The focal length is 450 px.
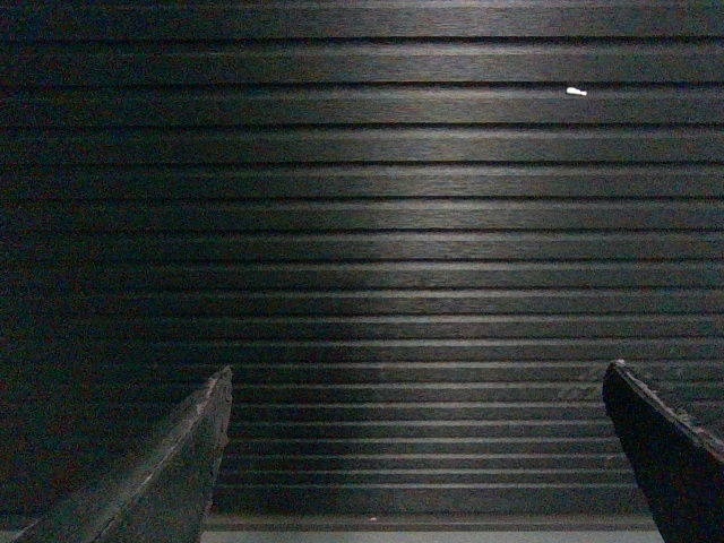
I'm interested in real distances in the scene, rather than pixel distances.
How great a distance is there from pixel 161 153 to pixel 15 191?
0.339 feet

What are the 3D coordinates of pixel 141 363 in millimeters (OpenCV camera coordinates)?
(-183, 67, 361)

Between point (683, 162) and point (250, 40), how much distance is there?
271 millimetres

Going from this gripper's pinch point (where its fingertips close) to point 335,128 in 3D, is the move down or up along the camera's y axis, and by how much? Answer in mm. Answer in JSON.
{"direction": "up", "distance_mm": 115}

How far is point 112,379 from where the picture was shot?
36.7 cm

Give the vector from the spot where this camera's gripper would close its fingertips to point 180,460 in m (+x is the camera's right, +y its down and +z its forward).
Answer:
(-0.041, 0.008, -0.025)

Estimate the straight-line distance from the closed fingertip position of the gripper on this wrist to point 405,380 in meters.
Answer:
0.286

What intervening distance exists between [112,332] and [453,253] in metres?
0.264

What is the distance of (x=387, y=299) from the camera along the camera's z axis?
1.106 feet

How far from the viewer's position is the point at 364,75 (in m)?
0.256

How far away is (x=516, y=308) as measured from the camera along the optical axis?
13.41 inches

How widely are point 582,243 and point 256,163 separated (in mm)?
224

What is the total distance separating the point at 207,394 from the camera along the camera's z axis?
0.090 m

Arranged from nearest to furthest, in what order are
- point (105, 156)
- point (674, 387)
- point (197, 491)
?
point (197, 491) < point (105, 156) < point (674, 387)

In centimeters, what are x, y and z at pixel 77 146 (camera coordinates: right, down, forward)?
(-18.1, -8.3, 27.7)

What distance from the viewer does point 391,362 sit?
14.55 inches

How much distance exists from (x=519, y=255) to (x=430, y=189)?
8.1 cm

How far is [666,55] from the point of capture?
25.5 cm

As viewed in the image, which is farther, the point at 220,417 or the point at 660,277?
the point at 660,277

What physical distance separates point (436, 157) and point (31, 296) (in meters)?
0.309

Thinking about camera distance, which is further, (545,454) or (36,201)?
(545,454)

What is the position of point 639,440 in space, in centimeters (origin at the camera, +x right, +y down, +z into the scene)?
(5.1, 3.0, 8.5)

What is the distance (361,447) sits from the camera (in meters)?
0.416

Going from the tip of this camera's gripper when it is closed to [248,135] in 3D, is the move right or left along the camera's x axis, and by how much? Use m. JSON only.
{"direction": "left", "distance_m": 0.083}

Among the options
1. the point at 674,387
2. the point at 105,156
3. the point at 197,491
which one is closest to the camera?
the point at 197,491

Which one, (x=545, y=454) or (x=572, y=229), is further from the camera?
(x=545, y=454)

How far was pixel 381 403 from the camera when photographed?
0.393 m
